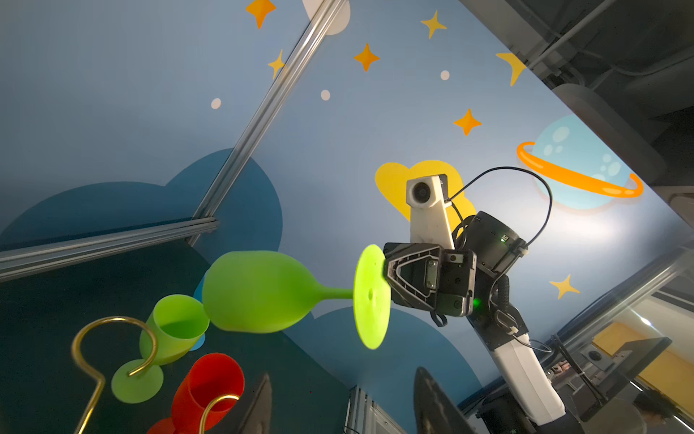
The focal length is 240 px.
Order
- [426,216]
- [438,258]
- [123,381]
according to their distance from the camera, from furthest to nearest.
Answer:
1. [123,381]
2. [426,216]
3. [438,258]

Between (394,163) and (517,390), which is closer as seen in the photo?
(517,390)

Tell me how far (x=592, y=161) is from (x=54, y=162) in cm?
107.1

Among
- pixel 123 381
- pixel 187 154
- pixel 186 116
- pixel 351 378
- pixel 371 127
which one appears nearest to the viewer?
pixel 123 381

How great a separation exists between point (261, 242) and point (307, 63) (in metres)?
0.49

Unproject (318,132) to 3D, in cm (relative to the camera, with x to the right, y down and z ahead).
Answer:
(-6.6, -28.4, 68.4)

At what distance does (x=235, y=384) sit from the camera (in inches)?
15.07

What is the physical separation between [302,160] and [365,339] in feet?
2.03

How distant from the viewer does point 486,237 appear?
12.64 inches

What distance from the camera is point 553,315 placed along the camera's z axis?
68.8 cm

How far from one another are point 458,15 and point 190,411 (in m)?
0.89

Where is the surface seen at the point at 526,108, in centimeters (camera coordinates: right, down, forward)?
(45.2, -30.5, 60.0)

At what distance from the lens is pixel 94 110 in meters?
0.36

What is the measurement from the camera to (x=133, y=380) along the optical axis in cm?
42.5

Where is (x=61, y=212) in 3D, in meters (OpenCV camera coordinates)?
(-0.485, -0.048, 0.422)

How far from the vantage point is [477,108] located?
0.61 metres

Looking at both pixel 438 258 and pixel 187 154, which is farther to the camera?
pixel 187 154

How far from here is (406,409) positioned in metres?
0.82

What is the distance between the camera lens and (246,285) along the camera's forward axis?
0.22 metres

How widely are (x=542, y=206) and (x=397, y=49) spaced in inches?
20.83

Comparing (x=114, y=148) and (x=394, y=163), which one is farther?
(x=394, y=163)

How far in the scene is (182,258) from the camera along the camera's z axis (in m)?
0.70

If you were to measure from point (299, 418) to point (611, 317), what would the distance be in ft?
2.75
